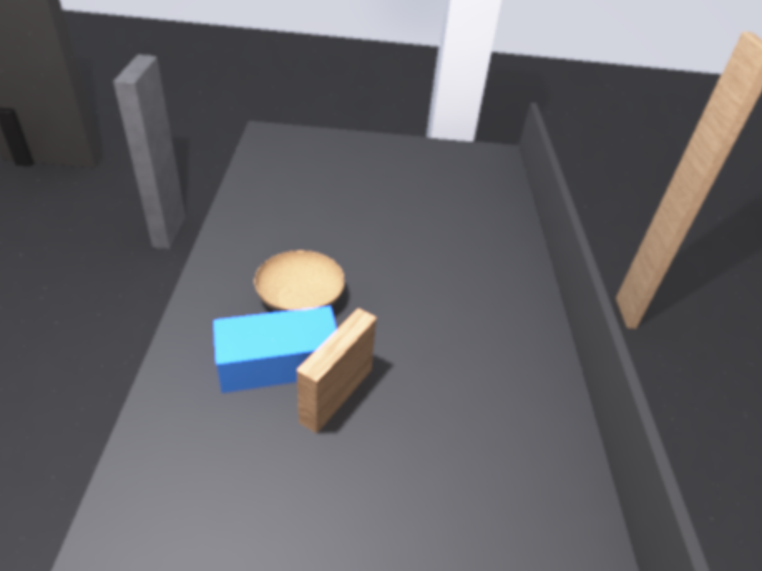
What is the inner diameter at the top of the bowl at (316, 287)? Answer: 19 centimetres
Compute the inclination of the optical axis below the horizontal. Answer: 42°
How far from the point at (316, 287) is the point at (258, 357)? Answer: 31 centimetres
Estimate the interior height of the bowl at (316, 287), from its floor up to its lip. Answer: 5 centimetres
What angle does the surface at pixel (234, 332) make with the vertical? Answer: 90°
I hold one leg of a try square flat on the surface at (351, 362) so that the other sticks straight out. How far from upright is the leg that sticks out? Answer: 90°
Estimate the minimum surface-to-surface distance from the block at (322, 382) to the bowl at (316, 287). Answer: 12 centimetres
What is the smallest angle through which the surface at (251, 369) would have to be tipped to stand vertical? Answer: 0°
